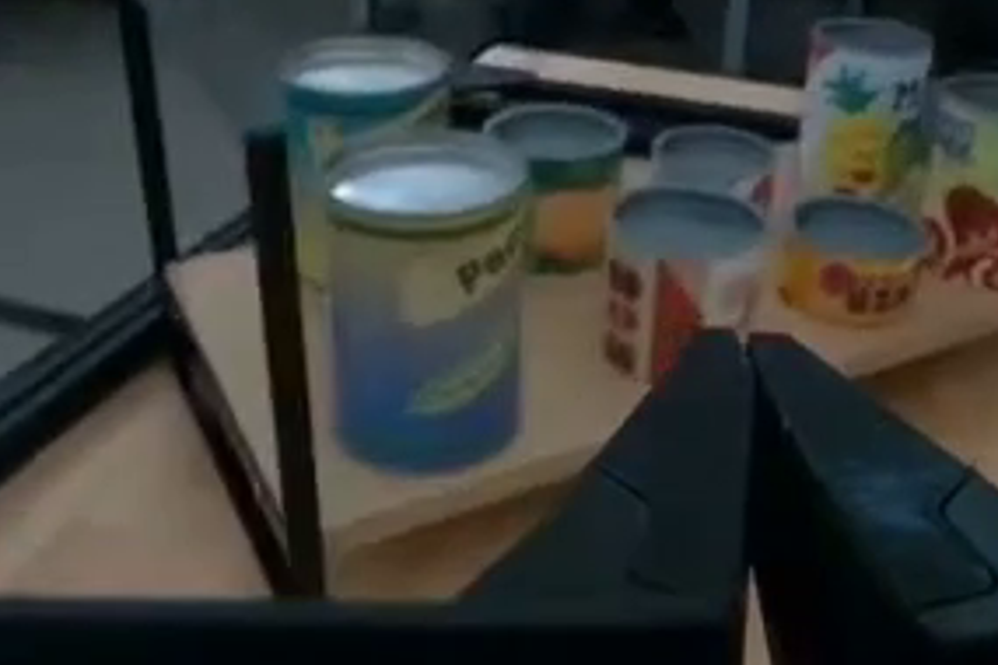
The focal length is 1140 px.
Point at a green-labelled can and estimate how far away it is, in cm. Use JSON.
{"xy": [569, 138], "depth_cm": 51.2}
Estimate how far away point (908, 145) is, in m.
0.586
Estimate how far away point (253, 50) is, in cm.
345.0
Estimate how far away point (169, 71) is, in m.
3.242
